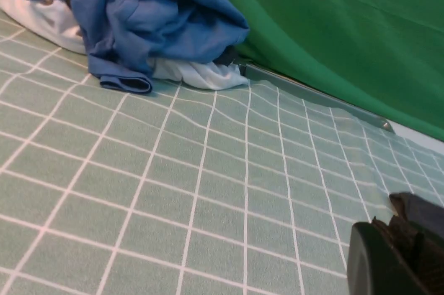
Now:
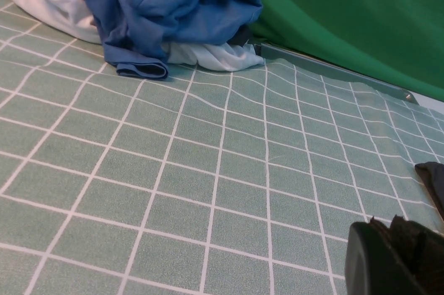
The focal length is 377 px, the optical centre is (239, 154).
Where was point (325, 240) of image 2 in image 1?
[300, 268]
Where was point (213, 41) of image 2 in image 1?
[199, 59]
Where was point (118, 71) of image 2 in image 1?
[102, 83]
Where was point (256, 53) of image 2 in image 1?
[241, 74]
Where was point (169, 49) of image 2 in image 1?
[155, 64]
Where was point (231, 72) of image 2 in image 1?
[215, 91]
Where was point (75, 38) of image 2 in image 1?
[59, 47]
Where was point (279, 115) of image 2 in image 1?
[260, 137]
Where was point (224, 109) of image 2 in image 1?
[206, 128]
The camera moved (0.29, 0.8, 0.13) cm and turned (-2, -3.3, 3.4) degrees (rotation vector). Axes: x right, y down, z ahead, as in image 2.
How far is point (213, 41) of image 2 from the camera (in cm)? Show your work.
In image 1: (199, 59)
Lens distortion: small
With the camera's turn undone = (199, 59) rotated by (2, 3.3, -3.4) degrees = (215, 47)
Parallax in y = 47 - 41 = 6 px, too small to triangulate
Estimated depth ~ 47.4 cm
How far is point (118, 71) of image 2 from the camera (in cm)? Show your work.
In image 1: (102, 83)
Lens distortion: small
With the camera's turn undone = (102, 83) rotated by (2, 3.3, -3.4) degrees = (121, 78)
Parallax in y = 78 - 71 = 7 px, too small to triangulate
Estimated depth ~ 42.5 cm
